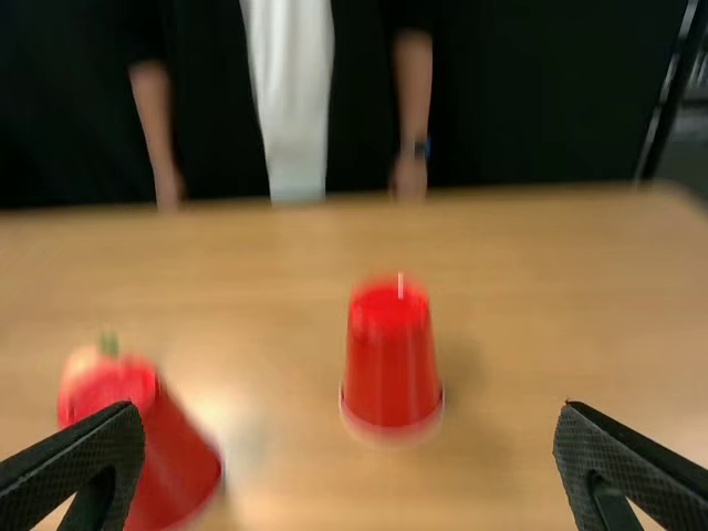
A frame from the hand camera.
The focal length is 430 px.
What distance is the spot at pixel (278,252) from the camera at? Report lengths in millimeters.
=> Roughly 599 millimetres.
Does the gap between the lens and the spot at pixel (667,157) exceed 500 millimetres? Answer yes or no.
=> Yes
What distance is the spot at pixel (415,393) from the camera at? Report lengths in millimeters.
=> Roughly 350 millimetres.
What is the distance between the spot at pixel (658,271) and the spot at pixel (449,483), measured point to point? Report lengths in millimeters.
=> Somewhere around 375 millimetres.
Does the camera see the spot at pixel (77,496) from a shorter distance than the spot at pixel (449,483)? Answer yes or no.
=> Yes
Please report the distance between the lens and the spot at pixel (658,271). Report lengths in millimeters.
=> Roughly 502 millimetres.
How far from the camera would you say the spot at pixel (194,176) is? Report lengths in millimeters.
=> The depth is 778 millimetres.
